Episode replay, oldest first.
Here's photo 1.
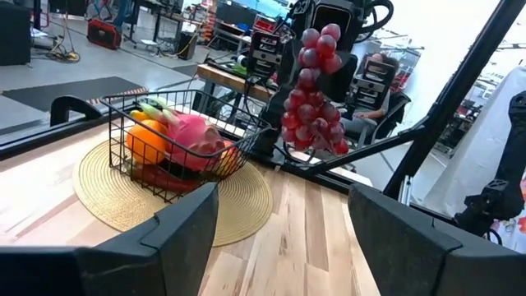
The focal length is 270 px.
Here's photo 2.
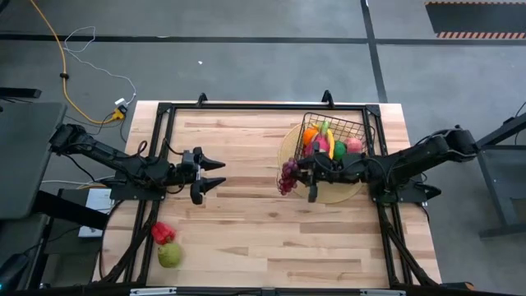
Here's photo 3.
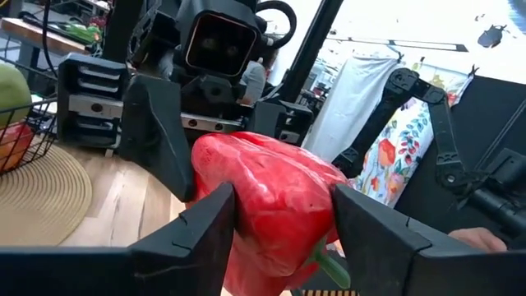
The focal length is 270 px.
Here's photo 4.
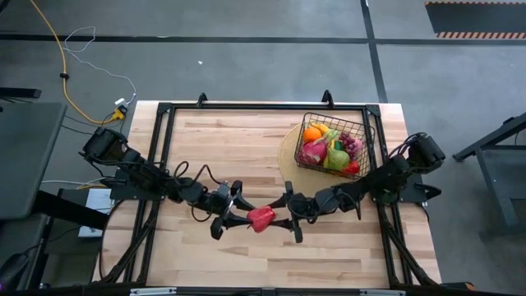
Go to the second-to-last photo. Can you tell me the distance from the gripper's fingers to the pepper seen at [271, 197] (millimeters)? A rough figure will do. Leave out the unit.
18
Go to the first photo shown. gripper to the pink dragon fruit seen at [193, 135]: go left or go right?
left
